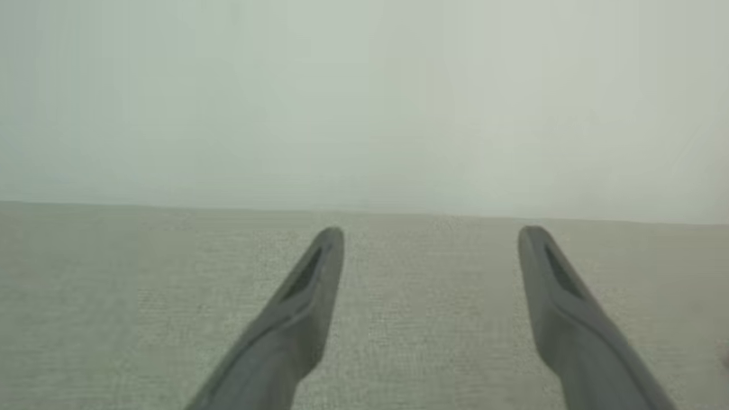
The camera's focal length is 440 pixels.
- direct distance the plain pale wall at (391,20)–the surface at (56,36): 31.9 cm
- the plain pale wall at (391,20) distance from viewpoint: 46.9 cm
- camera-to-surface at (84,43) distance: 45.5 cm
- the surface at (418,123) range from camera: 52.0 cm
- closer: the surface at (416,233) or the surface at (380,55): the surface at (416,233)
